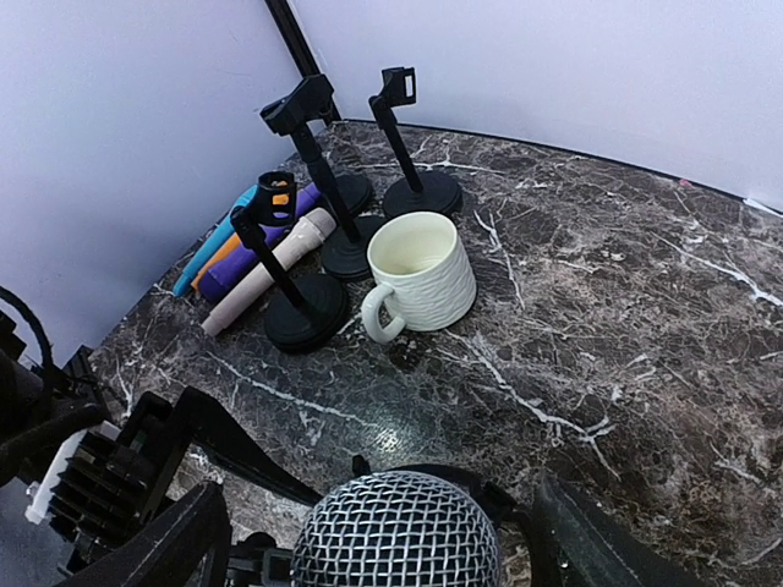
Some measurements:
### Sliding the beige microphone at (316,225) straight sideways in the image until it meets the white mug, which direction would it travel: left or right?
Right

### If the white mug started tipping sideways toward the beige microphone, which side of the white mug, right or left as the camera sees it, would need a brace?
Left

